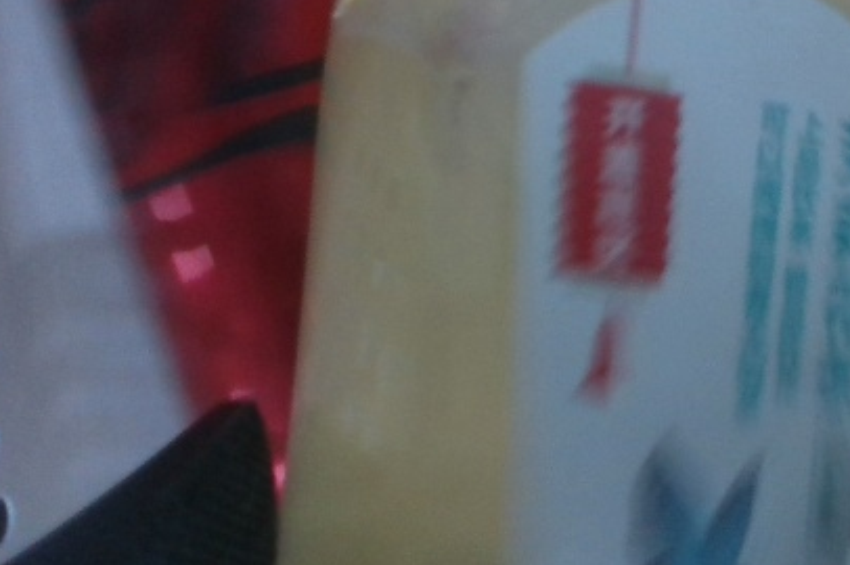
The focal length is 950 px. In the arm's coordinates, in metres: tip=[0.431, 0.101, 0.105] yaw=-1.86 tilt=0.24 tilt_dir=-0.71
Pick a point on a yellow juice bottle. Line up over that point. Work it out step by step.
Yellow juice bottle: pixel (580, 266)
Spot straight below the gripper: (569, 468)
Offset right in the image ~ -0.002 m
Offset up in the image ~ 0.031 m
Image right, in the arm's axes = (cos(yaw), sin(yaw)) = (cos(-1.86), sin(-1.86)) = (-0.285, -0.958)
Image up, in the arm's axes = (-sin(yaw), cos(yaw)) = (0.958, -0.285)
Move = offset right * image right + offset up * image up = -0.002 * (-0.285, -0.958) + 0.031 * (0.958, -0.285) = (0.030, -0.007) m
New position = tip + move = (0.431, 0.101) + (0.030, -0.007) = (0.461, 0.094) m
Length of the move = sqrt(0.030**2 + (-0.007)**2) = 0.031 m
Lined up to begin with (within 0.02 m)? 0.031 >= 0.02, so no
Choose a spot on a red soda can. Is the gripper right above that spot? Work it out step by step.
Red soda can: pixel (204, 78)
Spot straight below the gripper: (569, 468)
Offset right in the image ~ -0.058 m
Offset up in the image ~ 0.051 m
Image right, in the arm's axes = (cos(yaw), sin(yaw)) = (cos(-1.86), sin(-1.86)) = (-0.285, -0.958)
Image up, in the arm's axes = (-sin(yaw), cos(yaw)) = (0.958, -0.285)
Move = offset right * image right + offset up * image up = -0.058 * (-0.285, -0.958) + 0.051 * (0.958, -0.285) = (0.065, 0.041) m
New position = tip + move = (0.431, 0.101) + (0.065, 0.041) = (0.496, 0.142) m
Length of the move = sqrt(0.065**2 + 0.041**2) = 0.077 m
Lined up (within 0.02 m)? 0.077 >= 0.02, so no
